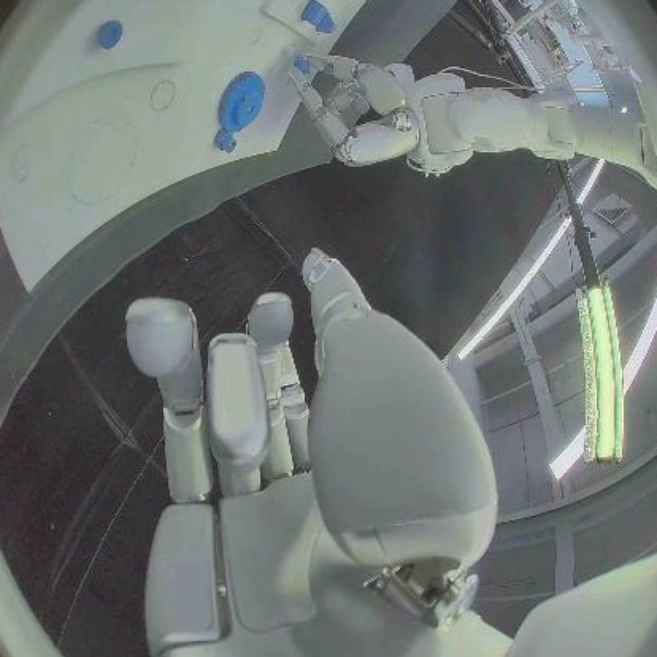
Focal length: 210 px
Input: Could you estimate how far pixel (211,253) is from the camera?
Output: 74.3 centimetres
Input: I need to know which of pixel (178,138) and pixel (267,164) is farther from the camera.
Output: Pixel (267,164)
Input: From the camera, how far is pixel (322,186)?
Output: 78.4 centimetres
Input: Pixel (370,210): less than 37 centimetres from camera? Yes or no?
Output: No
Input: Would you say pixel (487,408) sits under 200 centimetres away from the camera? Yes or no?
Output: No
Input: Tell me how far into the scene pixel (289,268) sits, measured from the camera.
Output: 96.9 centimetres
